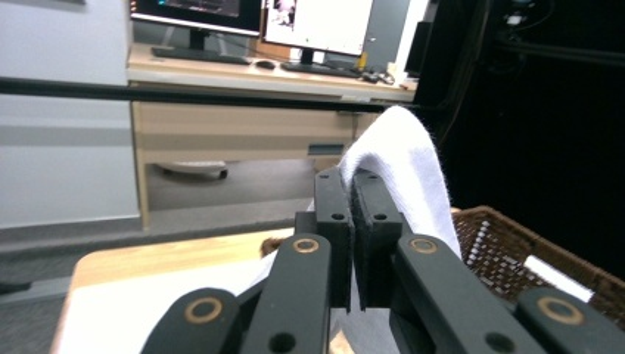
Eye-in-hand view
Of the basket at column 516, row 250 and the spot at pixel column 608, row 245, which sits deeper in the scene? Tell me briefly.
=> I think the spot at pixel column 608, row 245.
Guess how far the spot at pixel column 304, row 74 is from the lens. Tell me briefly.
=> Maybe 5.4ft.
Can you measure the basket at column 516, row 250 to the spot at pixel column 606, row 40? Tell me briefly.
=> About 3.7ft.
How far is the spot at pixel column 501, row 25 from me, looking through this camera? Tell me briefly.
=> The camera is 4.6ft from the spot at pixel column 501, row 25.
